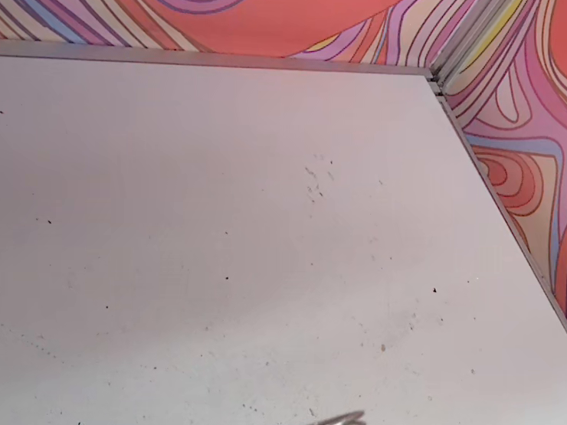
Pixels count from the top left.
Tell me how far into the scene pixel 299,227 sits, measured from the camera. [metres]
About 0.630m.
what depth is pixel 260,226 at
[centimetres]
Close to 61.2cm.
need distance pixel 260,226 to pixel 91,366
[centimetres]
Roughly 20.7cm in a straight line.
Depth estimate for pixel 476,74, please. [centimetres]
88.0cm or so.
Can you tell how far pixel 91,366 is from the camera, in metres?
It's roughly 0.487m from the lens.
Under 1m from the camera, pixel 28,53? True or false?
true
